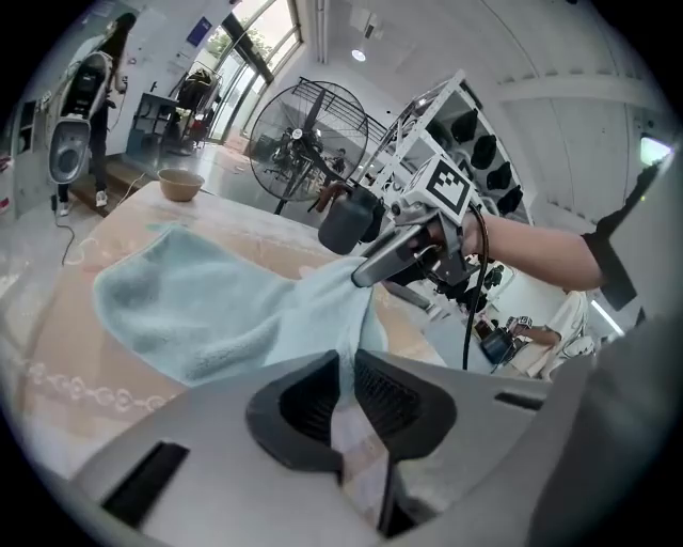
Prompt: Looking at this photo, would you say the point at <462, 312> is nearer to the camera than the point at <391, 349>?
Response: No

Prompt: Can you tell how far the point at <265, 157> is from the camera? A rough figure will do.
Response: Approx. 871 mm

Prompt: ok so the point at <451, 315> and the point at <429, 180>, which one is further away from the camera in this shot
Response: The point at <451, 315>

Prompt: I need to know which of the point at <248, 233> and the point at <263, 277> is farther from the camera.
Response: The point at <248, 233>

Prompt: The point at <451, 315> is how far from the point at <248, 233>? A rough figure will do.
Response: Approx. 1689 mm

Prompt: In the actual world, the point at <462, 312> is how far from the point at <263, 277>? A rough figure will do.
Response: Approx. 2054 mm

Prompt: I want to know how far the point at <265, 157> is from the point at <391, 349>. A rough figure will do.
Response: Approx. 1227 mm

